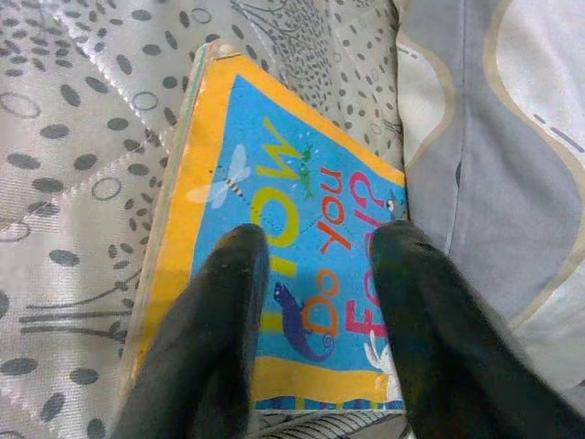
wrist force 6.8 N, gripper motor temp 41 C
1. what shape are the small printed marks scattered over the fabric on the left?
mostly ovals
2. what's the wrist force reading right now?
The wrist force reads 6.8 N.
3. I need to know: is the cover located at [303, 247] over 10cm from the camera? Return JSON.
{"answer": true}
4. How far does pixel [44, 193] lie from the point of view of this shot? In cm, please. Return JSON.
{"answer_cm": 12.3}
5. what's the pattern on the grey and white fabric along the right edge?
wavy curves with beige outlines
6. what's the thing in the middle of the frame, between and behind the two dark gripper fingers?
It's a children's book with a colourful cover.
